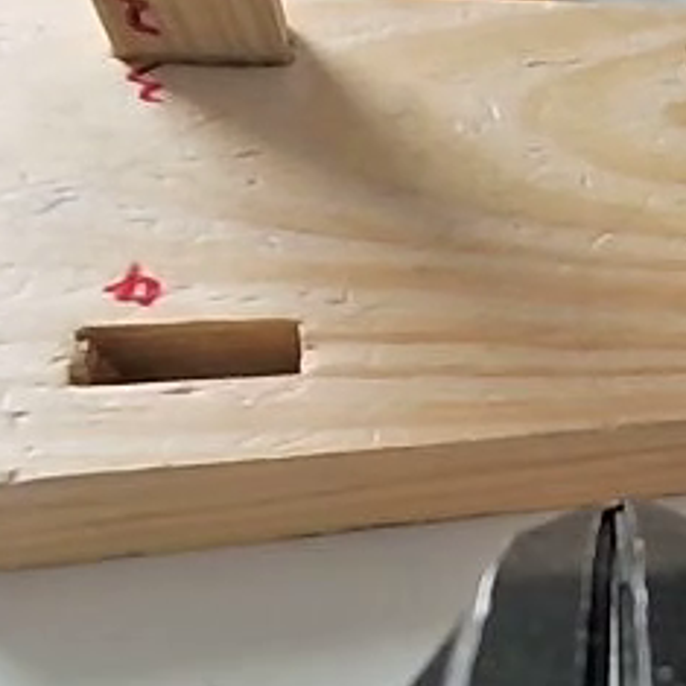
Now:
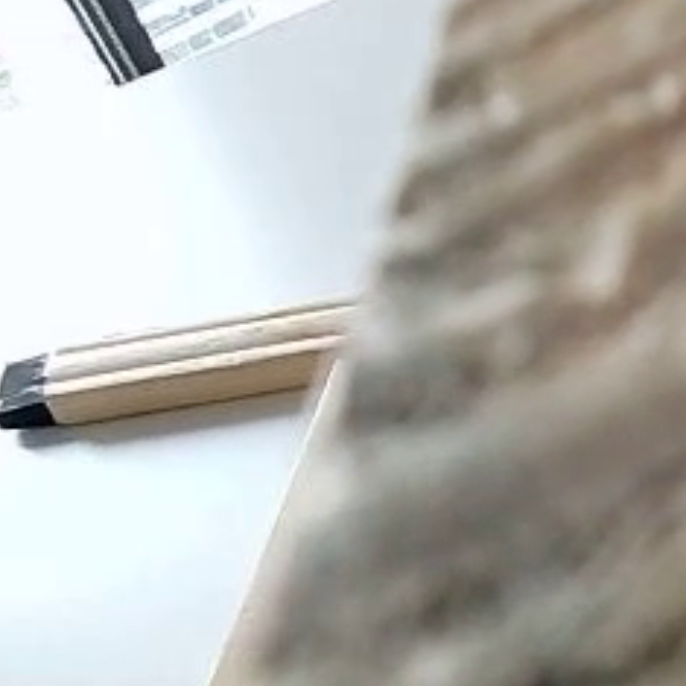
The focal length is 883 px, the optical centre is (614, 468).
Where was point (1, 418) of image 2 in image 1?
out of view
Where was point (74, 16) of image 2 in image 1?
out of view
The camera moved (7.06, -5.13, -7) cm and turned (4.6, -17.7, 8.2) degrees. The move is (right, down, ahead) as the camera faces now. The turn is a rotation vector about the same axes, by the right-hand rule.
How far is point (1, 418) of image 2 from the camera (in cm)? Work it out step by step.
In image 1: out of view, so can't triangulate
Depth by eye ≈ 35.1 cm
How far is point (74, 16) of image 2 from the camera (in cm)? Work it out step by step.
In image 1: out of view, so can't triangulate
Depth by eye ≈ 135.8 cm
